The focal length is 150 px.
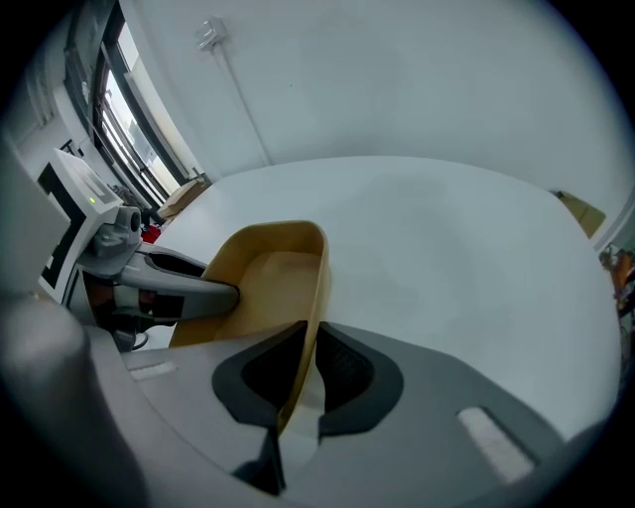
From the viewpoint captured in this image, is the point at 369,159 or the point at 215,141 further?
the point at 215,141

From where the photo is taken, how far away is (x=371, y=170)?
10.58 inches

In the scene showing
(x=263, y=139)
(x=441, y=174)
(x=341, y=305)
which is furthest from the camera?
(x=263, y=139)

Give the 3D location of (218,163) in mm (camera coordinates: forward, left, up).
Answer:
(526, 419, 371)

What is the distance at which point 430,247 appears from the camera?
0.141 m

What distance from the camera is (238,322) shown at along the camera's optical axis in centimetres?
13.6

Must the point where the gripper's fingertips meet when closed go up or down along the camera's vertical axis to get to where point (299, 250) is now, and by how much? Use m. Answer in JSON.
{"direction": "up", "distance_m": 0.052}

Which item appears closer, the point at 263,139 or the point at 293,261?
the point at 293,261

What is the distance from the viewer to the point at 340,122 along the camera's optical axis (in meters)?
0.323

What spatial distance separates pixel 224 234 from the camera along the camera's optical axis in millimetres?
265

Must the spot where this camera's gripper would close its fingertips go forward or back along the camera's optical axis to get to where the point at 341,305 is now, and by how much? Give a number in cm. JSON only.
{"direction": "forward", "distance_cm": 2.7}

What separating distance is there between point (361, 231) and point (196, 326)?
8.51 inches

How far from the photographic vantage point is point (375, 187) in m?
0.231

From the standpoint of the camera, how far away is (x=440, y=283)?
0.116 m

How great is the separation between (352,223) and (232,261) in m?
0.152

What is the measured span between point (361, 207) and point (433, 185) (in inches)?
5.32

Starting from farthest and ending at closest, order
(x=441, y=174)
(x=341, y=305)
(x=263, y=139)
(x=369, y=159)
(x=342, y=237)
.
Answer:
1. (x=263, y=139)
2. (x=369, y=159)
3. (x=441, y=174)
4. (x=342, y=237)
5. (x=341, y=305)

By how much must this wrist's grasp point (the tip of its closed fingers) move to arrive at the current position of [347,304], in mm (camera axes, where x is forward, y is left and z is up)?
(26, -36, 3)

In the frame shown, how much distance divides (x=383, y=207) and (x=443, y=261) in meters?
0.105

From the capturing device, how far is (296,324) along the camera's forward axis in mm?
98

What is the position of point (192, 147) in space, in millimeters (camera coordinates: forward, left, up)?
(460, 531, 440)

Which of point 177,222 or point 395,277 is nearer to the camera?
point 395,277

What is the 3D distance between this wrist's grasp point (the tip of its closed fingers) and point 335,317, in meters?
0.033

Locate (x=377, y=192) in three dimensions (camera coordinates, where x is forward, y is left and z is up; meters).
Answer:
(0.219, -0.096, 0.089)

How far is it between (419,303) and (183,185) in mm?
1884

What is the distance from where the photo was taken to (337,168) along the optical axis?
0.306 m

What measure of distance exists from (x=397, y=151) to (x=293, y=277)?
0.425 metres
